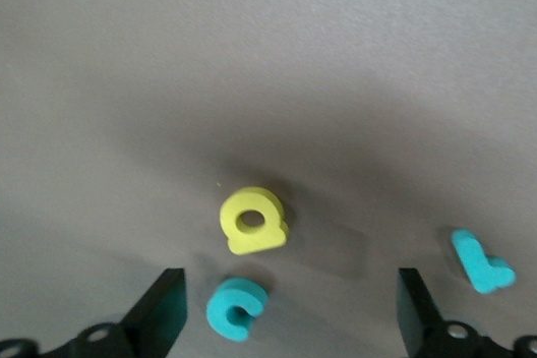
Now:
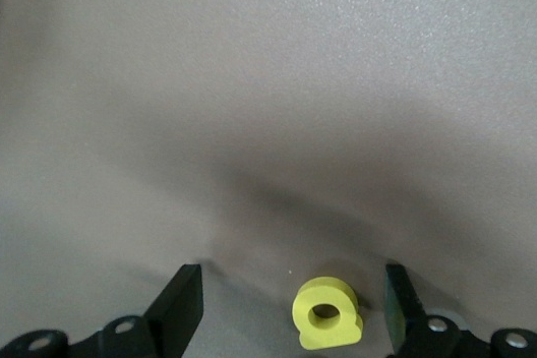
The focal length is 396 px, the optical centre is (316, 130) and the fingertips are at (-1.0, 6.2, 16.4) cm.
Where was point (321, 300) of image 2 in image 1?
[246, 206]
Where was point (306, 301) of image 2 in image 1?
[233, 209]
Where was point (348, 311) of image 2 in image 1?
[272, 216]
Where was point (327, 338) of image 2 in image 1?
[254, 242]
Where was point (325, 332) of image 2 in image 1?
[252, 236]
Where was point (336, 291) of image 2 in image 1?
[260, 197]
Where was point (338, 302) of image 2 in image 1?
[262, 208]
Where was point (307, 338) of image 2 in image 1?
[235, 242]
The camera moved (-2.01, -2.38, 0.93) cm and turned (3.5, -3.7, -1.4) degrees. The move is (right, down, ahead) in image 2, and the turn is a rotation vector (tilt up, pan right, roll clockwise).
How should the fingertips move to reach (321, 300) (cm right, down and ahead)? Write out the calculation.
Match in image 1: (246, 206)
Lens distortion: small
Without the rotation = (246, 206) rotated by (-3.5, 3.7, 1.4) degrees = (269, 229)
Disparity in y = 229 - 300 = -71 px
Pixels from centre = 229 - 130 = 99 px
Depth = (focal length × move down - pixels from centre × move ahead) / disparity = (396 × (-2.38) - 99 × 0.93) / (-71) = (-942.48 - 92.07) / (-71) = -1034.55 / (-71) = 14.6 cm
Right of the camera = (x - centre x) × depth / focal length = (321 - 316) × 14.6 / 396 = 0.2 cm
Down from the camera = (y - centre y) × depth / focal length = (300 - 130) × 14.6 / 396 = 6.3 cm
Offset = (right, down, depth) - fingertips = (0.2, 6.3, 14.6) - (-1.0, 6.2, 16.4) = (1.2, 0.1, -1.8) cm
Would the fingertips close on that exact spot? yes
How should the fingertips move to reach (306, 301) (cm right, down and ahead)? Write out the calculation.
Match in image 1: (233, 209)
Lens distortion: small
Without the rotation = (233, 209) rotated by (-3.5, 3.7, 1.4) degrees = (256, 232)
Disparity in y = 232 - 301 = -69 px
Pixels from centre = 232 - 130 = 102 px
Depth = (focal length × move down - pixels from centre × move ahead) / disparity = (396 × (-2.38) - 102 × 0.93) / (-69) = (-942.48 - 94.86) / (-69) = -1037.34 / (-69) = 15.0 cm
Right of the camera = (x - centre x) × depth / focal length = (306 - 316) × 15.0 / 396 = -0.4 cm
Down from the camera = (y - centre y) × depth / focal length = (301 - 130) × 15.0 / 396 = 6.5 cm
Offset = (right, down, depth) - fingertips = (-0.4, 6.5, 15.0) - (-1.0, 6.2, 16.4) = (0.6, 0.3, -1.4) cm
Would the fingertips close on that exact spot? yes
